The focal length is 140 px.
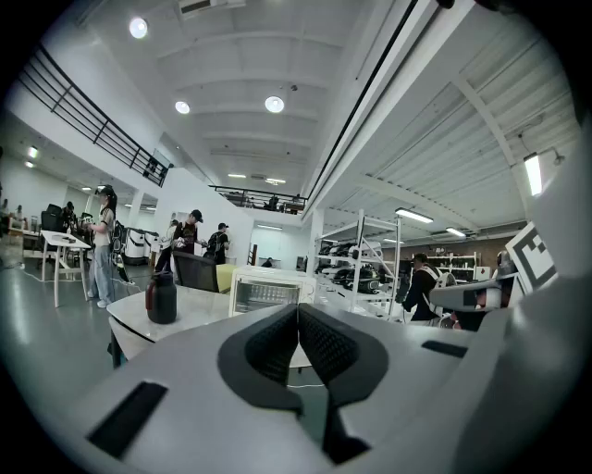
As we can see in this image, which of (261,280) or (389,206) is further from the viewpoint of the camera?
(389,206)

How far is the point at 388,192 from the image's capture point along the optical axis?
2198 mm

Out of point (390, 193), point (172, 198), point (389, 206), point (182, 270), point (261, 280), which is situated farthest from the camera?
point (172, 198)

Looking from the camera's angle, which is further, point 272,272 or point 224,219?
point 224,219

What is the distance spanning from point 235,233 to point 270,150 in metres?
3.987

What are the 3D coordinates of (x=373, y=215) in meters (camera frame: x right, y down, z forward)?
(2.405, -0.660, 3.994)

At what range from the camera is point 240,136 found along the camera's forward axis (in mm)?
4756

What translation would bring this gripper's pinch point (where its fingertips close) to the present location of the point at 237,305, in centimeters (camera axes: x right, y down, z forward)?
(-30.0, 29.5, 51.8)

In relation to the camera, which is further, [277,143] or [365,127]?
[277,143]

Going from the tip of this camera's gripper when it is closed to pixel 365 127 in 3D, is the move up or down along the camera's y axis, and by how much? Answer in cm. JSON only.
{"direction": "up", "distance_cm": 126.9}

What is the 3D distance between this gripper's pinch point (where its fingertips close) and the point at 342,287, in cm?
190.6

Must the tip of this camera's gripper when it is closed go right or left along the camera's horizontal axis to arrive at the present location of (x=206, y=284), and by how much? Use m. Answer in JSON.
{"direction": "left", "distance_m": 0.825}

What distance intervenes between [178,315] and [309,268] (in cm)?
302.2

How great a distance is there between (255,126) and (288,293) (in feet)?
19.011

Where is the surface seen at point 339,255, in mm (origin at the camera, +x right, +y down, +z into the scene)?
(654, 290, 2006)

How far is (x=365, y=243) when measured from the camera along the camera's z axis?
144.9 cm

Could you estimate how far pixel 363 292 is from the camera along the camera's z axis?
157.4 centimetres

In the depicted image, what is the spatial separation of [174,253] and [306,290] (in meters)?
1.217

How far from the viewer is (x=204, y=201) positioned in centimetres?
386.4

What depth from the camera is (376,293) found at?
1.540 m

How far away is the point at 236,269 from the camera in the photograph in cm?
63.4

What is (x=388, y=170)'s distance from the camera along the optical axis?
1.907 metres

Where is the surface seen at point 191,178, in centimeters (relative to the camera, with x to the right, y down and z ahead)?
(-352.3, -196.4, 386.2)

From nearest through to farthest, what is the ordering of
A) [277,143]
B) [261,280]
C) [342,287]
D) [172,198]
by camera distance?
[261,280]
[342,287]
[172,198]
[277,143]

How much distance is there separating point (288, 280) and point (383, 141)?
1.635 m

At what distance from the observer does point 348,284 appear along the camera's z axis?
165.4 cm

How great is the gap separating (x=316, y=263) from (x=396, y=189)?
7.690ft
